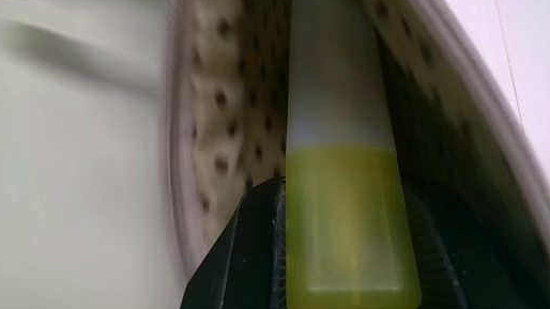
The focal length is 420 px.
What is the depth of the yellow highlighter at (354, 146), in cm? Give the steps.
Physical size ≈ 2.3 cm
Edge pixels: (287, 148), (394, 146)
Apparent size = √((394 − 287)² + (148 − 146)²) = 107 px
Depth = focal length × physical size / apparent size = 420 × 2.3 / 107 = 9.0 cm
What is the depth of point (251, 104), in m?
0.102
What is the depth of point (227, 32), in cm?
9.5
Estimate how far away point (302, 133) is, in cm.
9.1
